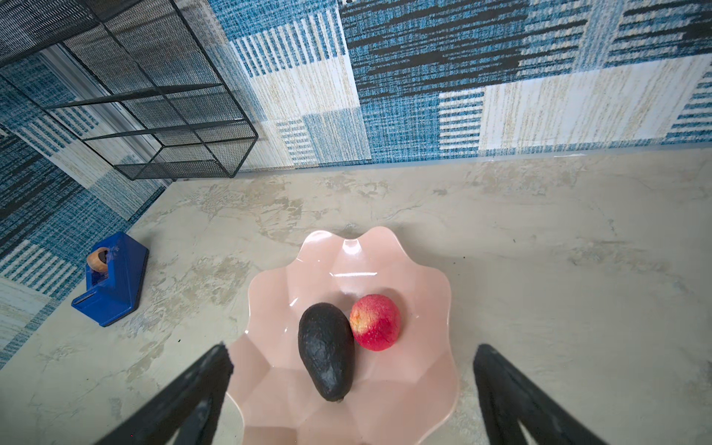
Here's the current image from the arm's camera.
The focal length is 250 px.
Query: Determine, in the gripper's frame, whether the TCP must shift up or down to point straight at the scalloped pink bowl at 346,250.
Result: down
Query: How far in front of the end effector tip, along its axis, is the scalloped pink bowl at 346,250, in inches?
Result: 9.5 inches
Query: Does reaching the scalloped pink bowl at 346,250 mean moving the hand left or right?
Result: left
